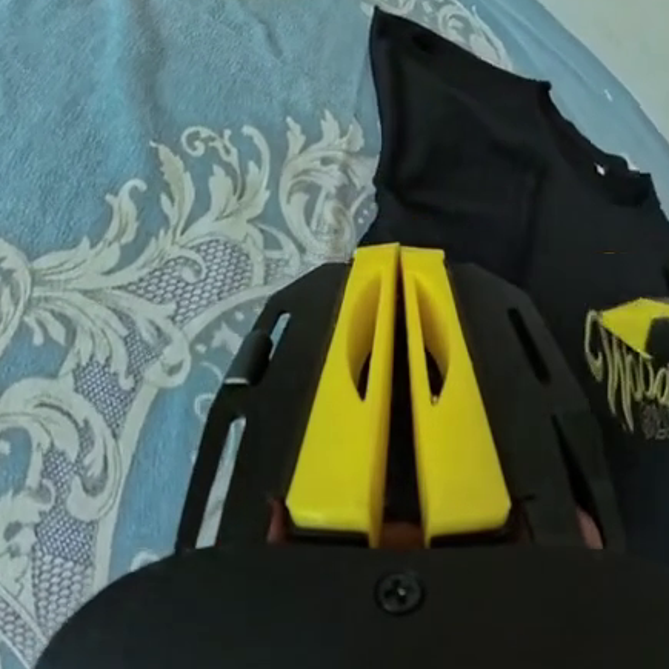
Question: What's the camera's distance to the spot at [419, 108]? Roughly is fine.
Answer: Depth: 33 centimeters.

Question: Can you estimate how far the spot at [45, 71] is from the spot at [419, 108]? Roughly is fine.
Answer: ~29 centimeters

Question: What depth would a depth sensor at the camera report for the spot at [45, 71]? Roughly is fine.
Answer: Roughly 19 centimeters.

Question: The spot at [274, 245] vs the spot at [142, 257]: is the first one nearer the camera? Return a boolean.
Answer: false

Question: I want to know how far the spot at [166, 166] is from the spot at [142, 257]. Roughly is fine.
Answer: Best guess: 6 centimeters.

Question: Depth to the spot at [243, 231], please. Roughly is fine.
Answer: Roughly 24 centimeters.

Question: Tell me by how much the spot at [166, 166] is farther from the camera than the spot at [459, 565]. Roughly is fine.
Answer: About 17 centimeters further away.

